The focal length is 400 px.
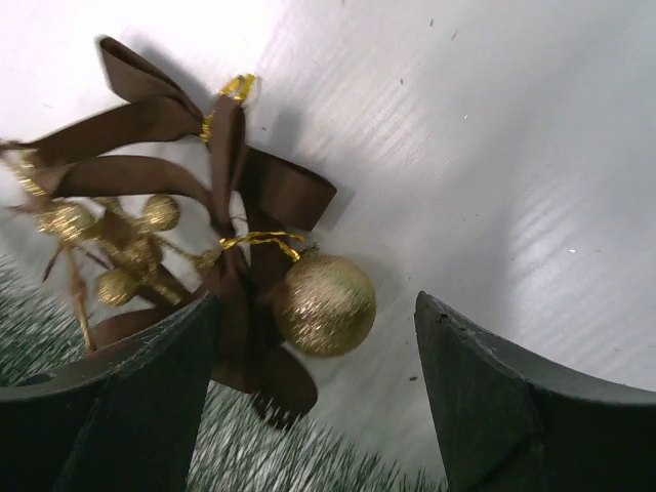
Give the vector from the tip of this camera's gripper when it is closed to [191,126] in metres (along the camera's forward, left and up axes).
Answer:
(0.001, 0.048, 0.066)

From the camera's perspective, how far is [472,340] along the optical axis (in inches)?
3.92

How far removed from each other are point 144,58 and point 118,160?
0.158 ft

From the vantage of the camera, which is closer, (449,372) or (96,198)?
(449,372)

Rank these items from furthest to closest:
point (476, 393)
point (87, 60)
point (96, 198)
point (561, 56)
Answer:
point (87, 60), point (96, 198), point (561, 56), point (476, 393)

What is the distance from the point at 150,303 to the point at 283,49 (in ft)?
0.346

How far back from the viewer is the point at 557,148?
128 millimetres

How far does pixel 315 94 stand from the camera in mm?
143

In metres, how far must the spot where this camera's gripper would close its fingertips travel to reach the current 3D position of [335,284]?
0.020

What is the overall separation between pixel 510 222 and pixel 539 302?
0.032 meters

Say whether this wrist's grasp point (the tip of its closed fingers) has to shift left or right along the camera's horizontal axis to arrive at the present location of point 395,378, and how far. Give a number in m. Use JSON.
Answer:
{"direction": "right", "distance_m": 0.032}

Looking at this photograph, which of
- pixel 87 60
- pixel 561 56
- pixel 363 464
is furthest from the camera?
pixel 363 464

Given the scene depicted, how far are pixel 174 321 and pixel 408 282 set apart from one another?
3.38 inches

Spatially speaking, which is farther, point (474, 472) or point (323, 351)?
point (323, 351)

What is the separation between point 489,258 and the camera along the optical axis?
0.144 m

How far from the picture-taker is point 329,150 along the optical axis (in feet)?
0.485

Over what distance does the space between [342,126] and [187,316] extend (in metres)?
0.083

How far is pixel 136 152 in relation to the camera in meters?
0.169

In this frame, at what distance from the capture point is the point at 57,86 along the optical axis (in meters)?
0.170

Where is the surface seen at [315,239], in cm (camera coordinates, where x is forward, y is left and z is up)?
(16.0, 0.5, 0.4)

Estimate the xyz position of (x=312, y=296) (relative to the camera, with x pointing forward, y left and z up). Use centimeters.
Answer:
(13.0, 0.5, -1.5)

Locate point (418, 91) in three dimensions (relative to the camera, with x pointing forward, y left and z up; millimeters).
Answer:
(134, -30, 53)

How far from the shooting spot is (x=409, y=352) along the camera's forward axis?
0.538 ft

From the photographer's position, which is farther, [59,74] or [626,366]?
[59,74]

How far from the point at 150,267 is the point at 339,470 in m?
0.132

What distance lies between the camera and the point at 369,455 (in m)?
0.186

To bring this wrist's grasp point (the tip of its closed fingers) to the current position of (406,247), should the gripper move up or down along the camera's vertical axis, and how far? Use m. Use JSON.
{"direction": "up", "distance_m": 0.021}
